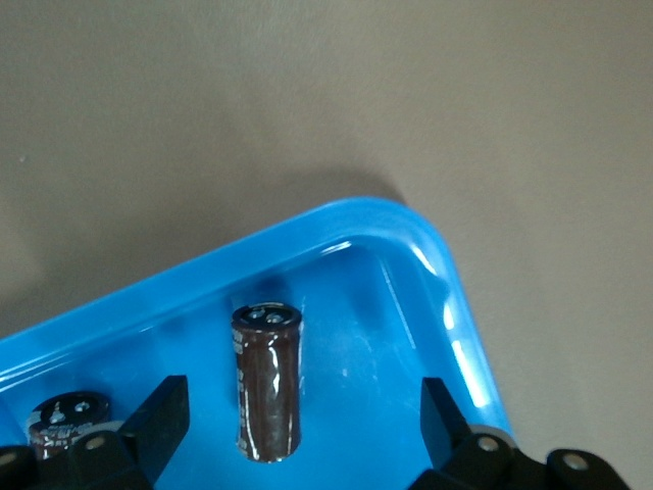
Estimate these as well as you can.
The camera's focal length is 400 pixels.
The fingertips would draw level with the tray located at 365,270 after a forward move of 1.6 centimeters.
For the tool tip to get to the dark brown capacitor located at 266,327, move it 1.4 centimeters to the left, 3.3 centimeters up and 0.7 centimeters back.
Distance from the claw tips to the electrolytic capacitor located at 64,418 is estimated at 10.3 centimeters.
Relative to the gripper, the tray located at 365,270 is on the right.
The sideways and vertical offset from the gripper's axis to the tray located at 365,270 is 2.6 centimeters to the right and 5.2 centimeters up.
